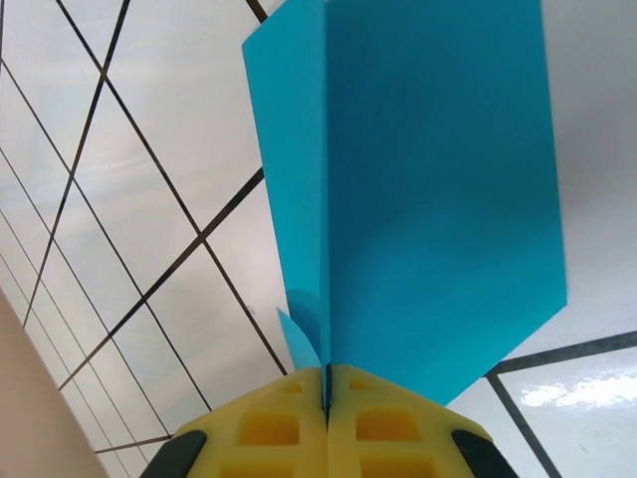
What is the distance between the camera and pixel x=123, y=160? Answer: about 8.7 inches
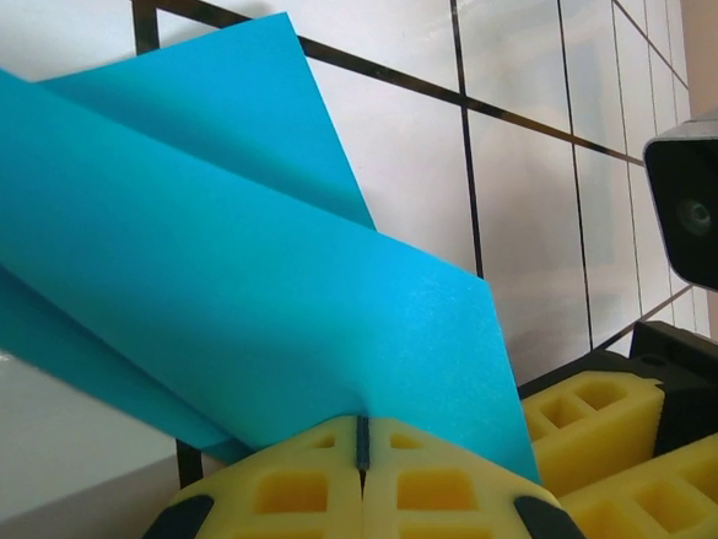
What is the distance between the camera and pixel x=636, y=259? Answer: about 11.8 inches
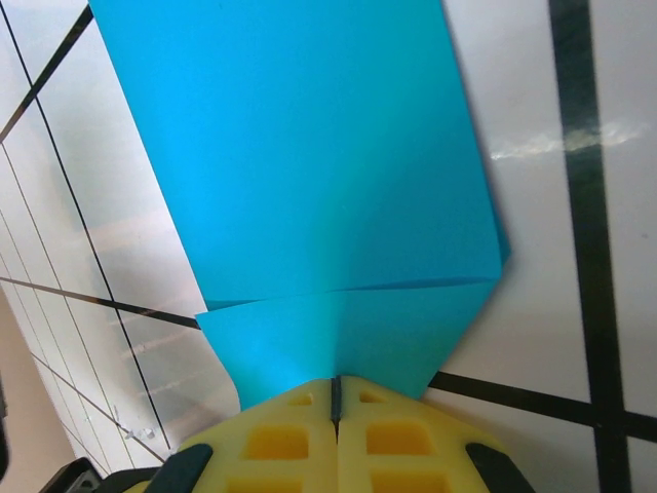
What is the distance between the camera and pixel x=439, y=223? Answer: about 2.5 inches
